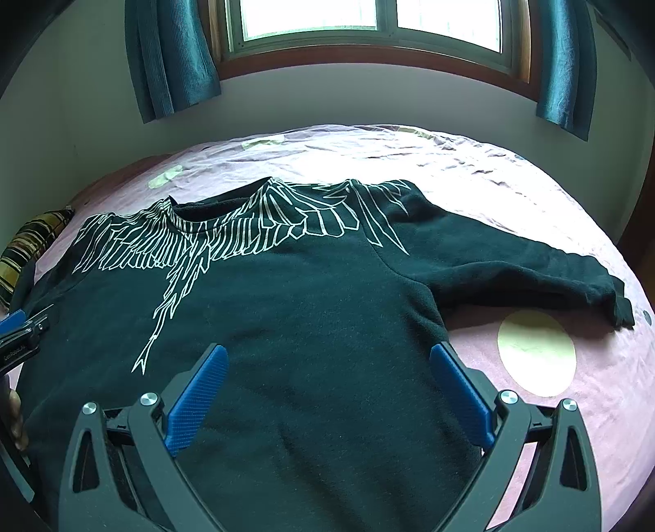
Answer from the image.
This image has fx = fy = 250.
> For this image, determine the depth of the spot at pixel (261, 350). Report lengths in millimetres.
It's about 203 millimetres away.
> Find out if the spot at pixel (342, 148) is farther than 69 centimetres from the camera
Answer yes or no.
No.
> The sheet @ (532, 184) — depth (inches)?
Approximately 15.8 inches.
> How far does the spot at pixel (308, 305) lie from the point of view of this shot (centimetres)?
It's 23.2 centimetres away.
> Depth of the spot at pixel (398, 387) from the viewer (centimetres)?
Looks like 17.1 centimetres.
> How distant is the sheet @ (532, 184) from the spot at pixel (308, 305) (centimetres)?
Around 56.4 centimetres.
